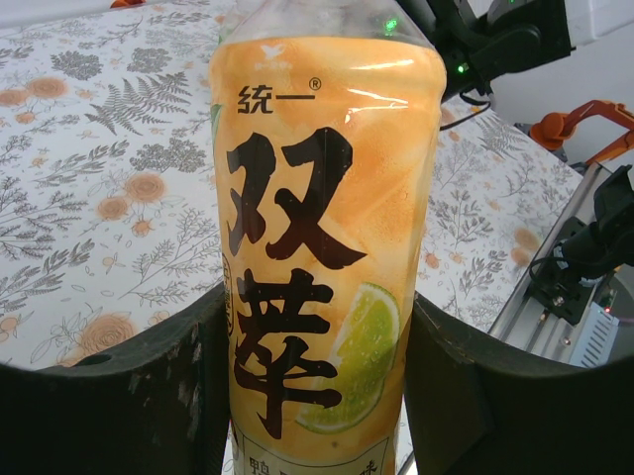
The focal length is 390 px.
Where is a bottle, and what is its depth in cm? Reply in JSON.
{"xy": [329, 86], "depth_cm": 7.7}
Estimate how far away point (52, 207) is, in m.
0.385
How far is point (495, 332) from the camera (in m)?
0.445
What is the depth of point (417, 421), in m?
0.105
